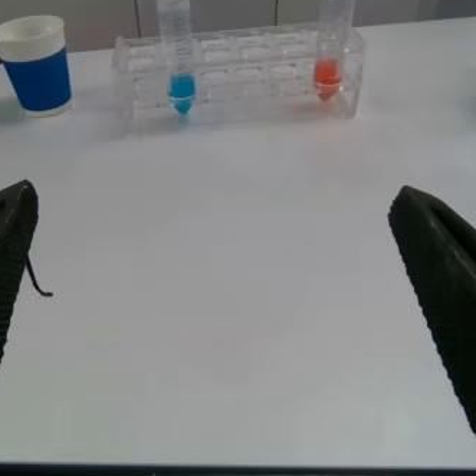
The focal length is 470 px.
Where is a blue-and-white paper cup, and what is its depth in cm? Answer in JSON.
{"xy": [29, 42], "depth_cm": 46.6}
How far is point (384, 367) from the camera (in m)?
0.262
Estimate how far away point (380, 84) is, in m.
0.514
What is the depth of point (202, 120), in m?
0.479
